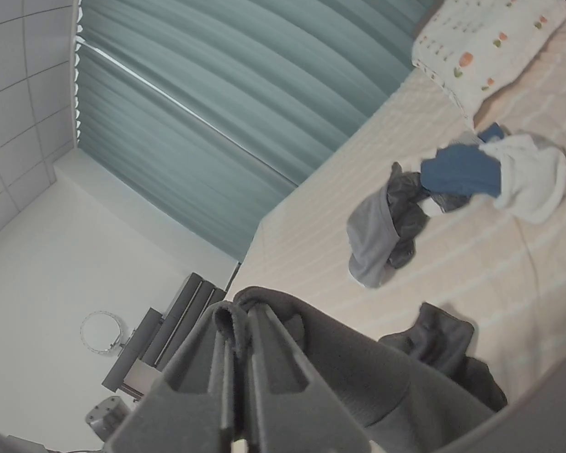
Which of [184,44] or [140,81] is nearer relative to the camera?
[184,44]

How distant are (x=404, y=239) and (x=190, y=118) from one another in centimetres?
183.6

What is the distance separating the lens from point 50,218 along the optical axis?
2171mm

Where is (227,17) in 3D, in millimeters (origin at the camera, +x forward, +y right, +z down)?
(1104, -296, -1315)

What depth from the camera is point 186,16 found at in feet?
3.633

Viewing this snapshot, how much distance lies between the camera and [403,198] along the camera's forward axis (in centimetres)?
53.4

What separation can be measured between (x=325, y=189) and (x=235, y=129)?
0.987m

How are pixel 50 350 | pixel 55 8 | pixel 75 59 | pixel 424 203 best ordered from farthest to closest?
pixel 50 350
pixel 75 59
pixel 55 8
pixel 424 203

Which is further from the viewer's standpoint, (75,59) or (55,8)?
(75,59)

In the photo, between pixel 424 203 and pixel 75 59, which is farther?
pixel 75 59

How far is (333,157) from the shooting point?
1.345 m

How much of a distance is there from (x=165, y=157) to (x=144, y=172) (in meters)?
0.507

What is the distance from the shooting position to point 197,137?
1875mm

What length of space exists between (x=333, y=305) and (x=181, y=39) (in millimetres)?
1837

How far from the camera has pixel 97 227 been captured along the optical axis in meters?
2.514

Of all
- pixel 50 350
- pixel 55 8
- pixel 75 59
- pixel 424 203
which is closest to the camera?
pixel 424 203

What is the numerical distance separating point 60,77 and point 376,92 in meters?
2.918

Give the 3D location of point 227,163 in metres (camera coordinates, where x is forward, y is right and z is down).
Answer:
(2.018, -0.489, -0.557)

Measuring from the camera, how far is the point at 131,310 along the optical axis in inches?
97.59

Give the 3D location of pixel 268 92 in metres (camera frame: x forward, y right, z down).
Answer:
(1.467, -0.075, -0.914)

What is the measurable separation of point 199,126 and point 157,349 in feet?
7.751

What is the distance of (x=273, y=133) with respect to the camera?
1.706 m

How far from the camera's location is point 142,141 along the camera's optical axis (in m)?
2.052
